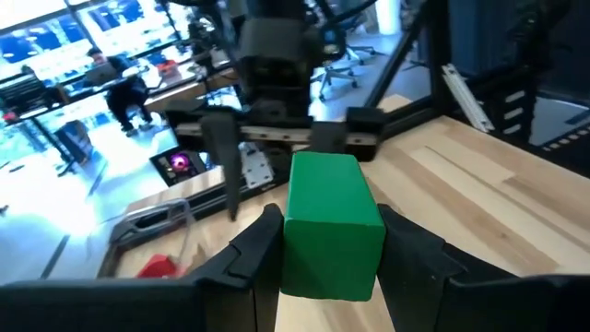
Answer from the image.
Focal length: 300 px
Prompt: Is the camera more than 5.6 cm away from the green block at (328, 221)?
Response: yes

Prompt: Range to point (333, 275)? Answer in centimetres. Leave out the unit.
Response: 9.2

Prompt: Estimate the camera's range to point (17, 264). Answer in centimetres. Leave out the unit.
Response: 225.6

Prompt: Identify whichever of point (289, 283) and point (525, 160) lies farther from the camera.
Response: point (525, 160)

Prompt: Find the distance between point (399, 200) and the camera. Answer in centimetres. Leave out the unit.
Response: 47.3

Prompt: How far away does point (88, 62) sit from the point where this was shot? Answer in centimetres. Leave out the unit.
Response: 349.3

